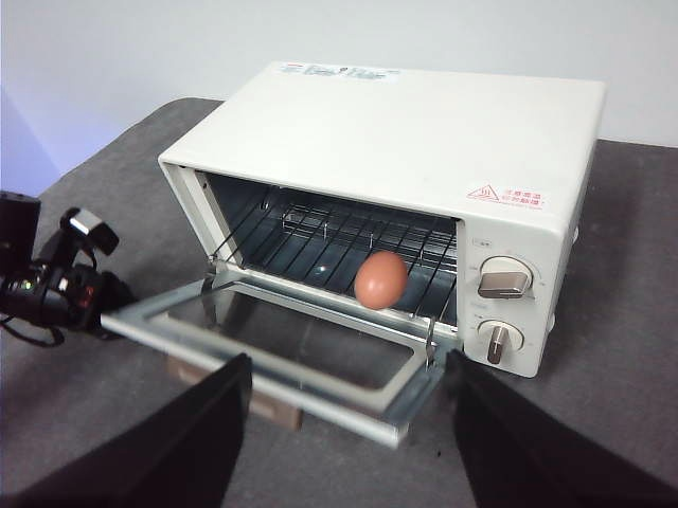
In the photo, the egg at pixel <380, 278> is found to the right of the gripper.
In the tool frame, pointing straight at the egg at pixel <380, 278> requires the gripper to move down.
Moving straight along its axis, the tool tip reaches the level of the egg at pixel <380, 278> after 284 mm.
